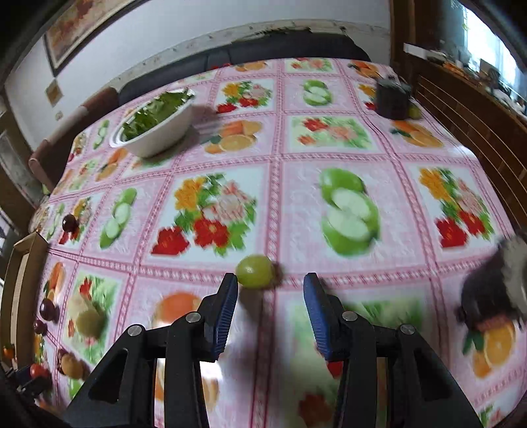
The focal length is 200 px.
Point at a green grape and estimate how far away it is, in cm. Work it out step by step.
Pixel: (255, 272)
Edges: (235, 271), (275, 271)
Size in the image = 275 - 235 = 40 px
Actual size: about 2.5 cm
Depth = focal length * actual size / size in the image = 200 * 2.5 / 40 = 12.5 cm
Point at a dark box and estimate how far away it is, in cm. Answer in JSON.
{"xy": [392, 99], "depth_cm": 20.5}
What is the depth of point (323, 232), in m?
0.146
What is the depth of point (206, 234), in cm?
16.1
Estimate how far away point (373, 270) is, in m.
0.123
